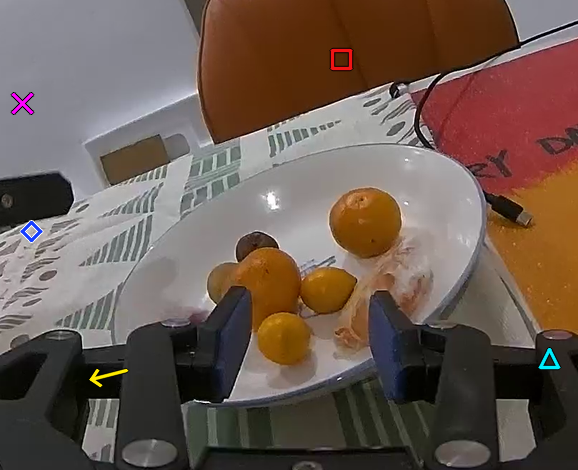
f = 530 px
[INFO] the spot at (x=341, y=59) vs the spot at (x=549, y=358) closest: the spot at (x=549, y=358)
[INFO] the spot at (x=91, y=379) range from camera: 3.6 inches
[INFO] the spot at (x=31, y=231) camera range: 22.8 inches
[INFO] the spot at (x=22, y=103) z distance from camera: 66.8 inches
